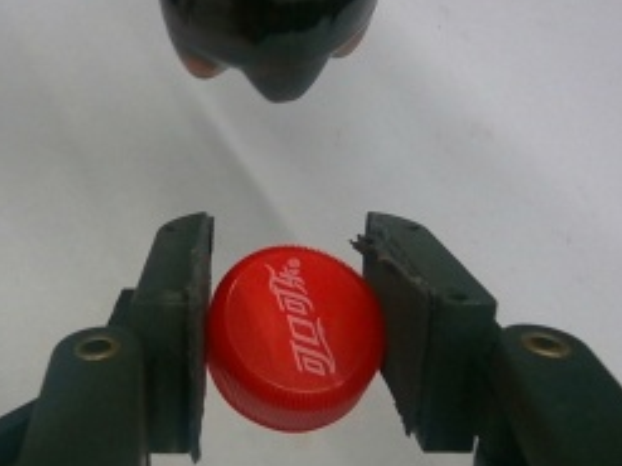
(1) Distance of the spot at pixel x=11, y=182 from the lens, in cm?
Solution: roughly 21.9 centimeters
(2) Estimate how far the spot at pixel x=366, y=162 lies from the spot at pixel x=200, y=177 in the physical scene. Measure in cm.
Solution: roughly 7.2 centimeters
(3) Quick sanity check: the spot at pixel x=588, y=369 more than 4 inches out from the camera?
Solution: no
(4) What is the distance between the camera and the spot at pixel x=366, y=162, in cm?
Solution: roughly 24.3 centimeters
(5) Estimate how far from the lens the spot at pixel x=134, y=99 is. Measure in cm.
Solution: roughly 24.5 centimeters
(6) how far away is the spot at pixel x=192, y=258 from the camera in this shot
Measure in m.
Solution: roughly 0.084 meters
